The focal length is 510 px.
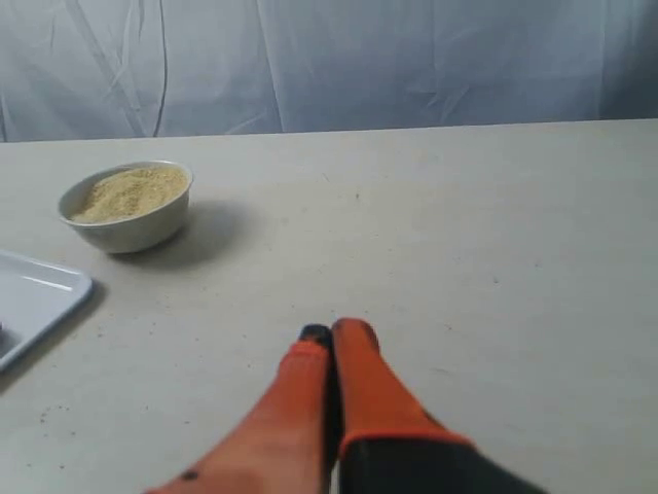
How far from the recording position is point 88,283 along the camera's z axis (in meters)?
0.438

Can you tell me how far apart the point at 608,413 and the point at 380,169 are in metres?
0.348

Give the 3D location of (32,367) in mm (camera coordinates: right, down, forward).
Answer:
(-216, 104, 375)

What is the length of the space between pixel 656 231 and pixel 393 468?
0.459 meters

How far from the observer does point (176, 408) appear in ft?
1.090

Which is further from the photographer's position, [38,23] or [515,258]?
[38,23]

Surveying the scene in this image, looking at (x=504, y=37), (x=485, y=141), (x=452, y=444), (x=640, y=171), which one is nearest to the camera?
(x=452, y=444)

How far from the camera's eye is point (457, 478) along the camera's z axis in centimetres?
6.1

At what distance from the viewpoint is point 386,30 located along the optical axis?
28.05 inches

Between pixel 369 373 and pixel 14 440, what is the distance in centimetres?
32.9

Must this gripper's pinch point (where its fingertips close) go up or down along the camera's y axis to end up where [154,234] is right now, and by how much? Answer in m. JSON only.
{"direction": "up", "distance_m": 0.026}

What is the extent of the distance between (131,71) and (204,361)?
0.618 m

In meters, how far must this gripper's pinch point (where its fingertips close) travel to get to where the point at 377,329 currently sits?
0.258

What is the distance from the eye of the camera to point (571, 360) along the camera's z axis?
0.331 m

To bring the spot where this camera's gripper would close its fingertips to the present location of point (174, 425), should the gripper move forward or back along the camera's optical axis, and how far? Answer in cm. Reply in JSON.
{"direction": "forward", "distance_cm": 20.1}

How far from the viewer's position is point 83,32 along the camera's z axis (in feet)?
2.623

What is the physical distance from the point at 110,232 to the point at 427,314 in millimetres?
275

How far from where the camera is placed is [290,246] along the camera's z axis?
0.471m

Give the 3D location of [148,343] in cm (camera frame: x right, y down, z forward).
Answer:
(-13.5, 8.8, 38.5)

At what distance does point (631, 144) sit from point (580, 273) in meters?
0.253

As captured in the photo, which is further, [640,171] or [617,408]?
[640,171]

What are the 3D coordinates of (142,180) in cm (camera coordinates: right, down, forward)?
(-18.7, -4.6, 51.2)

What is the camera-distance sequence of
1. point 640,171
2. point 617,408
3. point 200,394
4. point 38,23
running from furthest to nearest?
1. point 38,23
2. point 640,171
3. point 200,394
4. point 617,408

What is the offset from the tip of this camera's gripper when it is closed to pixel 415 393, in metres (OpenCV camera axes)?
(0.054, 0.072, 0.203)

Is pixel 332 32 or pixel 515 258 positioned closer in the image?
pixel 515 258

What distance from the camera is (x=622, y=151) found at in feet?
1.827

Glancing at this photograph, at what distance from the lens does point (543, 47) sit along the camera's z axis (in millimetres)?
687
